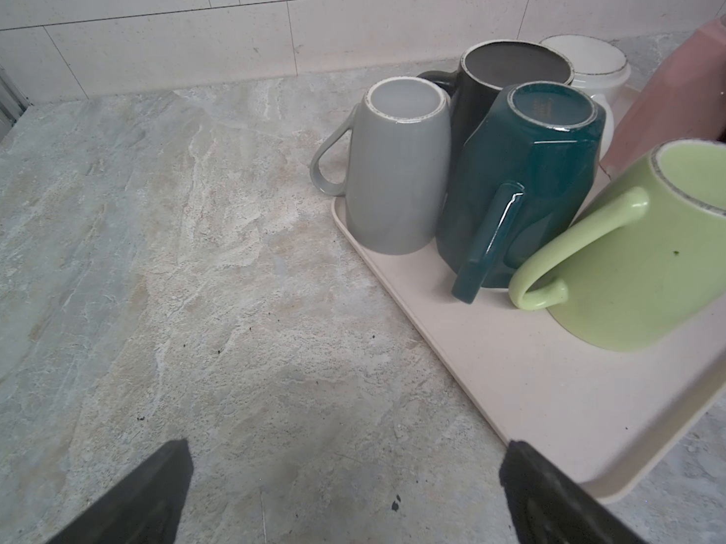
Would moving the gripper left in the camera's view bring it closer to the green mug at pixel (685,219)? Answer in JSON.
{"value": "no"}
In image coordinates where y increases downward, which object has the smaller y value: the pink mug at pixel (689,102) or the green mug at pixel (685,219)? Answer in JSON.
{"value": "the pink mug"}
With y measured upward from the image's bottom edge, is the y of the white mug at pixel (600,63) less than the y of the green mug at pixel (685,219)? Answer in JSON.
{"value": "no"}
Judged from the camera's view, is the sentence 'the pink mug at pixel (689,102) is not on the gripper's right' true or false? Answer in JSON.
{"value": "false"}
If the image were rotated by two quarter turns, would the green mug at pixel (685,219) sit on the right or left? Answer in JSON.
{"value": "left"}
